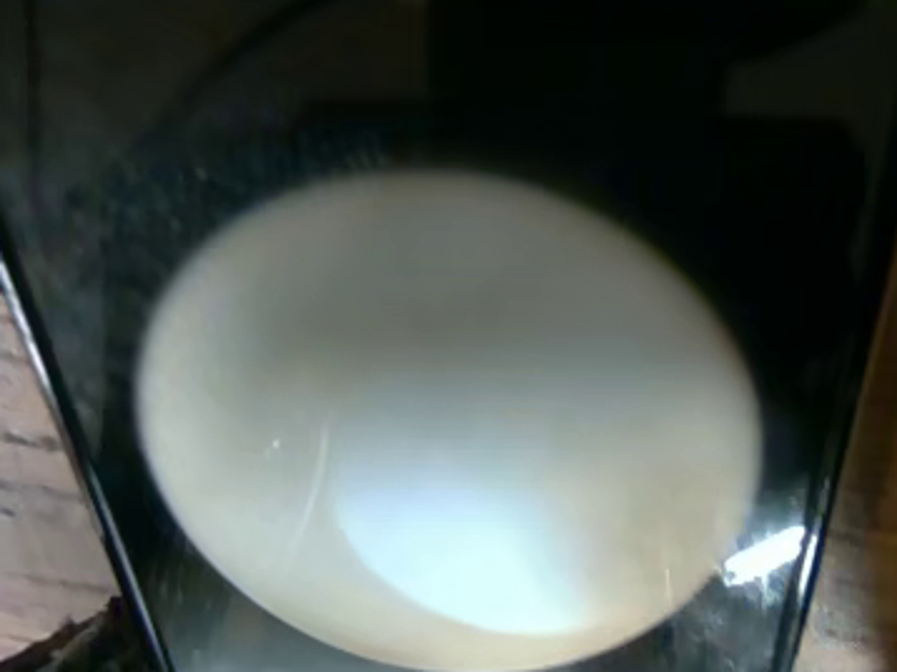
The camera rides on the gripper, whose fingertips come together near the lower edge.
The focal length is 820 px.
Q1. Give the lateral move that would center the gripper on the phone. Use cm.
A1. 1.1 cm right

